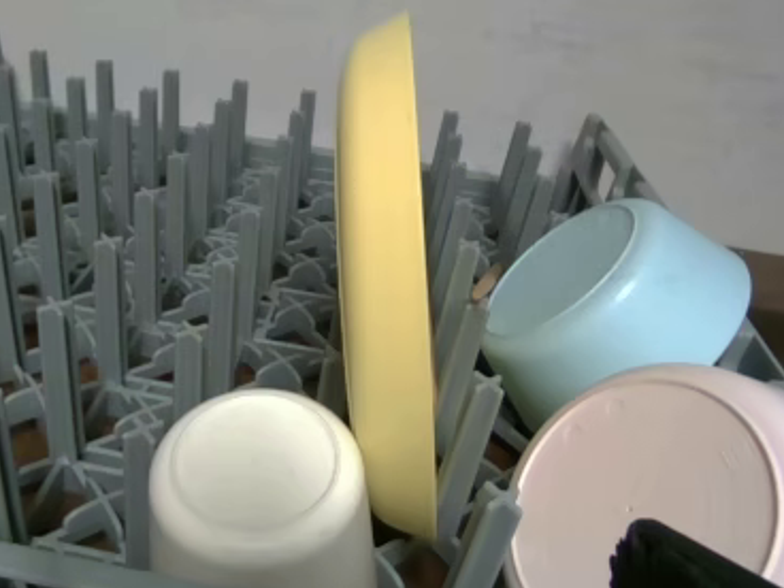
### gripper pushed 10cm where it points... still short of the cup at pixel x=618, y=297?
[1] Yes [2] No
1

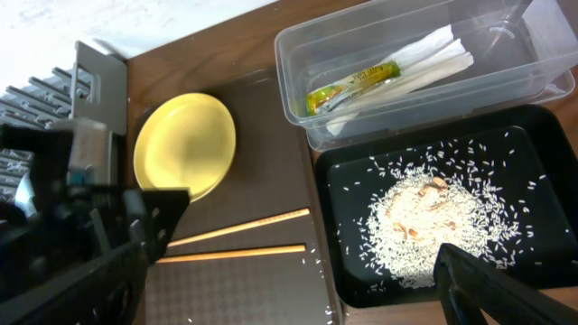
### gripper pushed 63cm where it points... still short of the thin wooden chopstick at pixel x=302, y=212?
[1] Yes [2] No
2

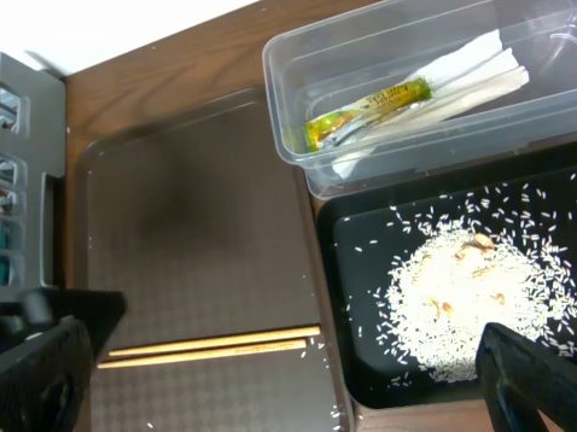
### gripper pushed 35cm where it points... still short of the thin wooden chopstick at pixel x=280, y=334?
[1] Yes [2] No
2

